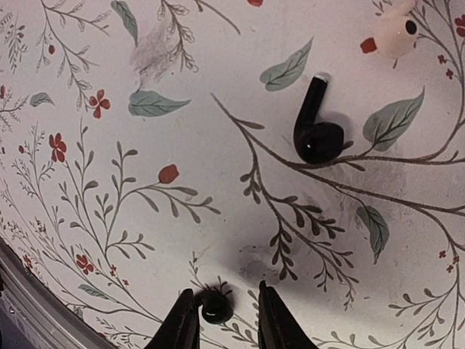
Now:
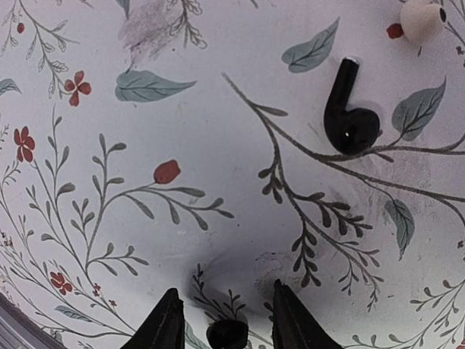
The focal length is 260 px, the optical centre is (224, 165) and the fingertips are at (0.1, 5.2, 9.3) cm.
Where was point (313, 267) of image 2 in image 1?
[289, 262]
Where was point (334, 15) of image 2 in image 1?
[308, 36]
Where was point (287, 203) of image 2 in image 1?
[265, 204]
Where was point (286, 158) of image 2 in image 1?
[263, 165]
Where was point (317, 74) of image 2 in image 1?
[290, 92]
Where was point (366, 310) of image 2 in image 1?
[343, 308]
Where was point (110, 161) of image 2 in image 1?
[125, 164]
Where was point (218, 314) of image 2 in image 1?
[209, 297]
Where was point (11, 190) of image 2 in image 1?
[46, 185]
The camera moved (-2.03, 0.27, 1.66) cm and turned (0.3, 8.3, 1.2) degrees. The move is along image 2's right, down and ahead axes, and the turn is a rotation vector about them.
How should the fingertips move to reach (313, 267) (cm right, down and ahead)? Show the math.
Match in image 1: (289, 262)
Lens distortion: large, but it mostly cancels out here
Without the rotation = (289, 262) rotated by (-0.3, -8.3, -1.2) degrees = (252, 260)
Parallax in x = 252 - 313 = -61 px
Pixels from centre = 252 - 224 = 28 px
Depth = (focal length * move right - pixels from centre * move ahead) / parallax = (260 * (-2.03) - 28 * 1.66) / (-61) = (-527.8 - 46.48) / (-61) = -574.28 / (-61) = 9.4 cm
Right of the camera ≈ 3.6 cm
Down from the camera ≈ 4.0 cm
From the fingertips = (right, down, depth) - fingertips = (3.6, 4.0, 9.4) - (0.1, 5.2, 9.3) = (3.5, -1.2, 0.1) cm
Would closing now pinch that exact spot? maybe
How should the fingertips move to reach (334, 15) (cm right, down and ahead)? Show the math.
Match in image 1: (308, 36)
Lens distortion: too large to triangulate
Depth by eye ≈ 7.5 cm
Right of the camera ≈ 3.9 cm
Down from the camera ≈ -5.2 cm
From the fingertips = (right, down, depth) - fingertips = (3.9, -5.2, 7.5) - (0.1, 5.2, 9.3) = (3.8, -10.4, -1.8) cm
Would closing now pinch that exact spot? no
